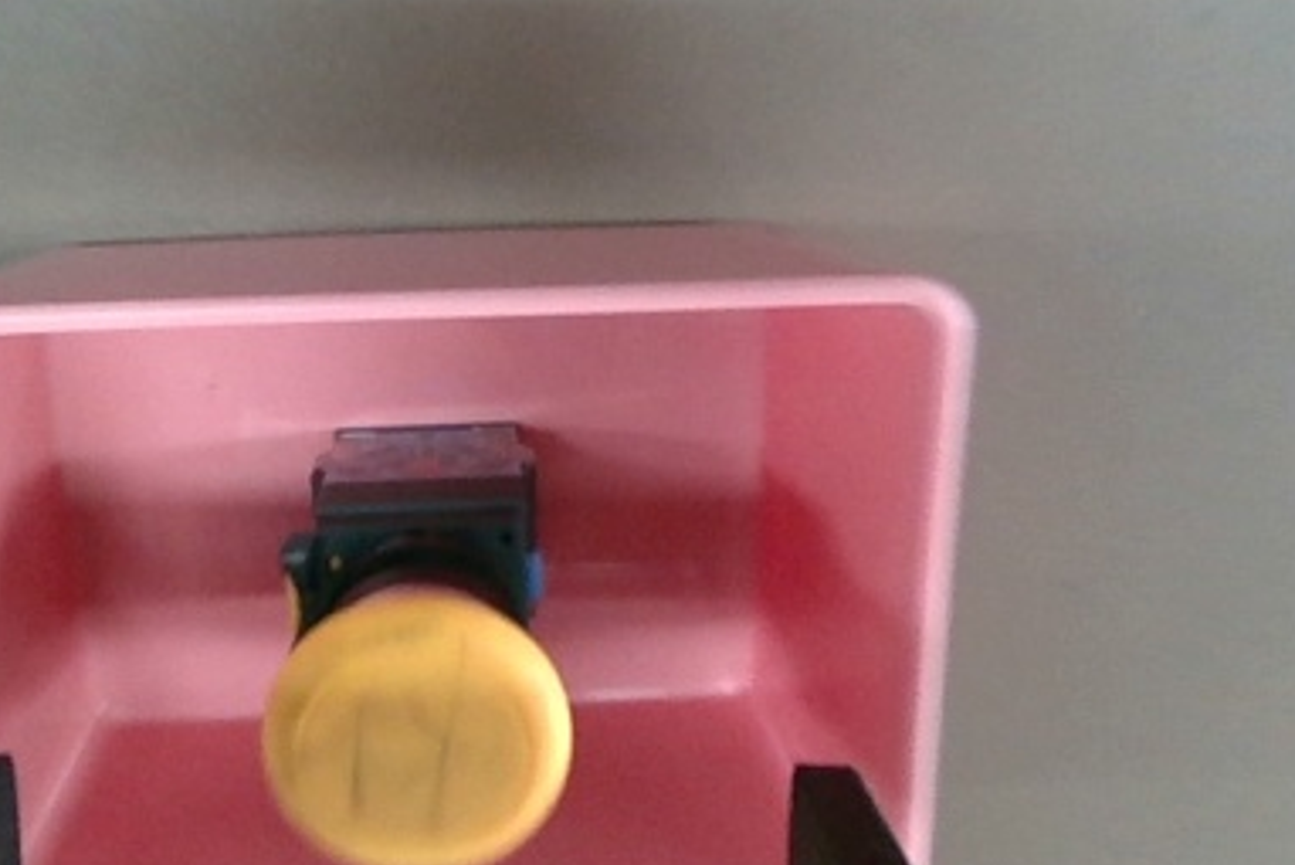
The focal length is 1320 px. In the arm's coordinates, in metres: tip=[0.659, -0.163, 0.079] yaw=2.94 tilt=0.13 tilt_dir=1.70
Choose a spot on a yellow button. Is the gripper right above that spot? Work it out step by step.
Yellow button: at (415, 731)
Going straight down, the gripper lands at: (417, 798)
Gap right in the picture: about 0.000 m
Gap up in the picture: about 0.009 m
Picture right, in the arm's axes = (cos(yaw), sin(yaw)) = (cos(2.94), sin(2.94)) = (-0.980, 0.200)
Picture up, in the arm's axes = (-sin(yaw), cos(yaw)) = (-0.200, -0.980)
Move = gap right * picture right + gap up * picture up = 0.000 * (-0.980, 0.200) + 0.009 * (-0.200, -0.980) = (-0.002, -0.009) m
Goal = tip + move = (0.659, -0.163) + (-0.002, -0.009) = (0.657, -0.172) m
Distance to move = sqrt((-0.002)^2 + (-0.009)^2) = 0.009 m
Lined up (within 0.02 m)? 0.009 < 0.02, so yes
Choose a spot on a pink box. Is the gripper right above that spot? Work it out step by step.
Pink box: at (55, 452)
Going straight down, the gripper lands at: (417, 798)
Gap right in the picture: about -0.065 m
Gap up in the picture: about 0.018 m
Picture right, in the arm's axes = (cos(yaw), sin(yaw)) = (cos(2.94), sin(2.94)) = (-0.980, 0.200)
Picture up, in the arm's axes = (-sin(yaw), cos(yaw)) = (-0.200, -0.980)
Move = gap right * picture right + gap up * picture up = -0.065 * (-0.980, 0.200) + 0.018 * (-0.200, -0.980) = (0.060, -0.031) m
Goal = tip + move = (0.659, -0.163) + (0.060, -0.031) = (0.719, -0.194) m
Distance to move = sqrt(0.060^2 + (-0.031)^2) = 0.068 m
Lined up (within 0.02 m)? 0.068 >= 0.02, so no
